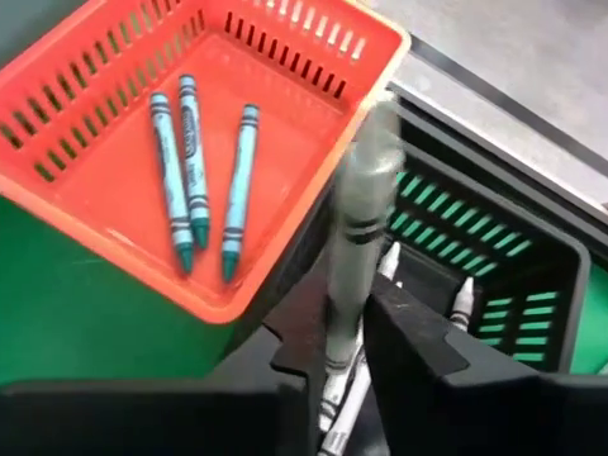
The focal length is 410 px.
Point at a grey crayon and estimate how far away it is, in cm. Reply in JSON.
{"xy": [356, 234], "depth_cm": 7.7}
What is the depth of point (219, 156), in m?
0.20
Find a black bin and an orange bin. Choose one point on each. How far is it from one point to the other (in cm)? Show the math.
Black bin: pixel (487, 274), depth ~ 20.0 cm
Orange bin: pixel (113, 127), depth ~ 19.4 cm
Gap in the image plane ~ 19.2 cm
Depth gap = 20.0 - 19.4 = 0.6 cm
Straight-line distance = sqrt(gap in the image plane**2 + depth gap**2) = sqrt(19.2**2 + 0.6**2) = 19.2 cm
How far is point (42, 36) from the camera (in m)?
0.16
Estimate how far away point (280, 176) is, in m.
0.21
